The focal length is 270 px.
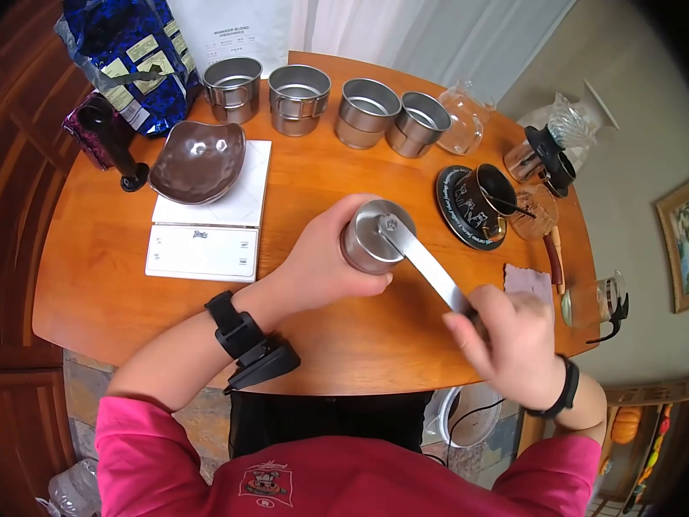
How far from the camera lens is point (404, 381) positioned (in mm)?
292

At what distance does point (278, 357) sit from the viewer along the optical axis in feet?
0.75

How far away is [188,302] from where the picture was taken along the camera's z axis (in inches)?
10.25

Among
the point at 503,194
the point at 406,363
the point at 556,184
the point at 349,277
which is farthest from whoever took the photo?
the point at 556,184

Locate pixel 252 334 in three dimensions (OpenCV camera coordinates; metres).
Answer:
(-0.076, 0.064, 0.207)

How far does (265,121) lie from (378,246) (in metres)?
0.30

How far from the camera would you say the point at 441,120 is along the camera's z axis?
0.36 meters

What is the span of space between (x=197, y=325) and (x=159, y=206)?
158 mm

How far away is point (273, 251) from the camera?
0.979 ft

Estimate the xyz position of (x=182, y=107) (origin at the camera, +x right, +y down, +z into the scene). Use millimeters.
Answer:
(-230, -225, 287)

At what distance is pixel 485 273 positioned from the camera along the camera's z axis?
364mm

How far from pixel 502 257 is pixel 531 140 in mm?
236

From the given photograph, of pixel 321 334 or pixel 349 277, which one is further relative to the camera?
pixel 321 334

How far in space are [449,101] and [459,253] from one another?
24.7 centimetres

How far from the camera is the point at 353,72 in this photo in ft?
1.37

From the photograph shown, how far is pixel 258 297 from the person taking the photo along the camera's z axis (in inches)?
8.25

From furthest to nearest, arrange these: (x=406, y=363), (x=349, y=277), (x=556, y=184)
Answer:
(x=556, y=184), (x=406, y=363), (x=349, y=277)

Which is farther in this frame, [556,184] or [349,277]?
[556,184]

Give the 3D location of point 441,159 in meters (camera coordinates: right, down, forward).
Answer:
(0.167, -0.167, 0.408)

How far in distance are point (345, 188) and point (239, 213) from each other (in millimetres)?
144

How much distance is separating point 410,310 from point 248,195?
0.764 feet

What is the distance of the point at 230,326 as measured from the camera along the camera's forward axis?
0.20 metres

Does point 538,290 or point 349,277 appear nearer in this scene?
point 349,277
